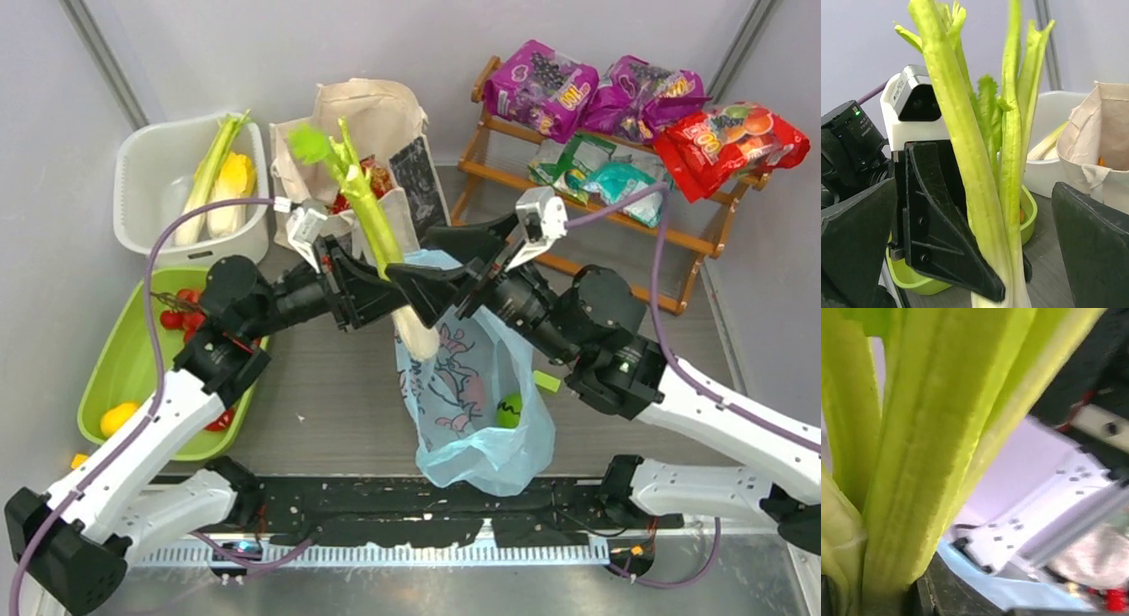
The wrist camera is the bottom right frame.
1. Quick one: depth of the stalks near 921,452? Roughly is fine.
3 inches
2. Is point 1034,571 further away from the camera than point 987,370? True or false?
true
3. Give the depth of point 892,495 relative to the camera. Roughly is fine.
3 inches
4. Can you tell how far point 847,546 is from the camera? Roughly is fine.
3 inches
